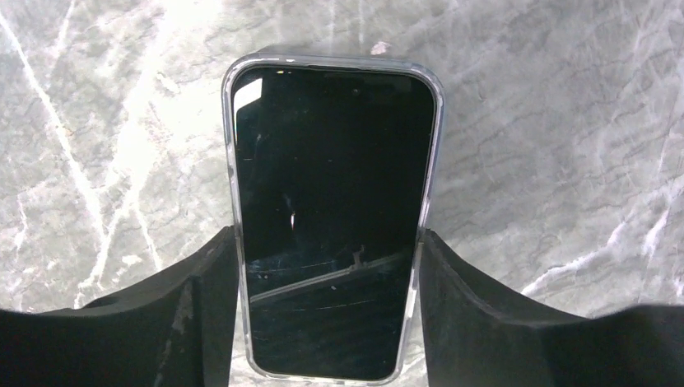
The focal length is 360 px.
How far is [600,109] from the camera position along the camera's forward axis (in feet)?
0.42

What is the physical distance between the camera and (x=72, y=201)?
0.499 ft

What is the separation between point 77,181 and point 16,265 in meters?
0.06

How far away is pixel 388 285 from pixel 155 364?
10.2 centimetres

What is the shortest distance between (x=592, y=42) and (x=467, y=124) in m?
0.05

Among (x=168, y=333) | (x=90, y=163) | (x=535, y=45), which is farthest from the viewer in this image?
(x=90, y=163)

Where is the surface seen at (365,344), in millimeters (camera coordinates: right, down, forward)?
(11, 72, 169)

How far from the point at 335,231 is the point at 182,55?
0.09 metres

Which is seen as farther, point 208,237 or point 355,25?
point 208,237

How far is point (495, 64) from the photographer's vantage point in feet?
0.40

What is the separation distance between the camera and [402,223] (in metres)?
0.14

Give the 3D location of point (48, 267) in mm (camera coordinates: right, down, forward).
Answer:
(-137, 34, 167)

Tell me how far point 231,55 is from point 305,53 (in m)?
0.03

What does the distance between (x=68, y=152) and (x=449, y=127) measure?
0.15 m

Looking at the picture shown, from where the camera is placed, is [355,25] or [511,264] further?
[511,264]

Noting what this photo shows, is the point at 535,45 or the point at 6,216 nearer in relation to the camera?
the point at 535,45

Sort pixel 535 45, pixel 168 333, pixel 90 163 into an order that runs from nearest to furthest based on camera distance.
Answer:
pixel 168 333
pixel 535 45
pixel 90 163

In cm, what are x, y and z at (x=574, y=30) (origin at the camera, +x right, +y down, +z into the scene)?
(7.8, -5.4, 11.7)

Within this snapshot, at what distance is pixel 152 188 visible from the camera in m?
0.15

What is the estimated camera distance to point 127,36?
0.12m

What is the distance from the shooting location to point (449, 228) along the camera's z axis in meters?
0.15

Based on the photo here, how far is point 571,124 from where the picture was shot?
12.9 centimetres

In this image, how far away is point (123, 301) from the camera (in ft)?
0.24
